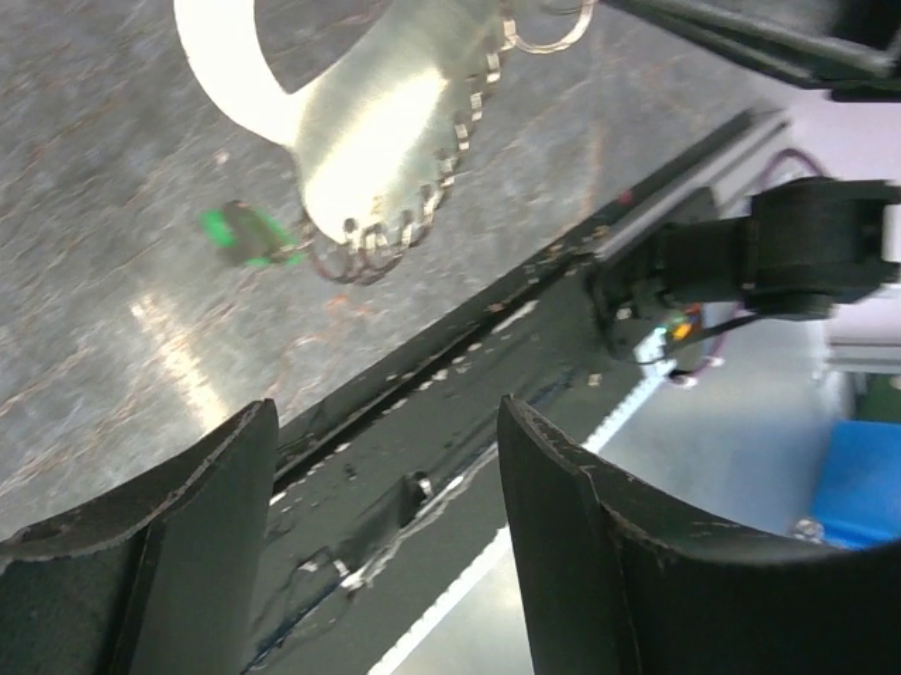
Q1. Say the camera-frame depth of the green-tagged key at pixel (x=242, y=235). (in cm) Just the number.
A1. 28.0

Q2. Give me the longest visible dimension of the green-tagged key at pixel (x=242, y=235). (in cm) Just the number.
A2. 4.1

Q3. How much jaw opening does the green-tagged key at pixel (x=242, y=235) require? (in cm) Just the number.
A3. 2.9

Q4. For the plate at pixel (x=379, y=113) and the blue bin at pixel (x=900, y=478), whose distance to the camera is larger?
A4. blue bin

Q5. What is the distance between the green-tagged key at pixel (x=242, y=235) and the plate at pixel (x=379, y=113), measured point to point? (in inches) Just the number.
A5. 6.1

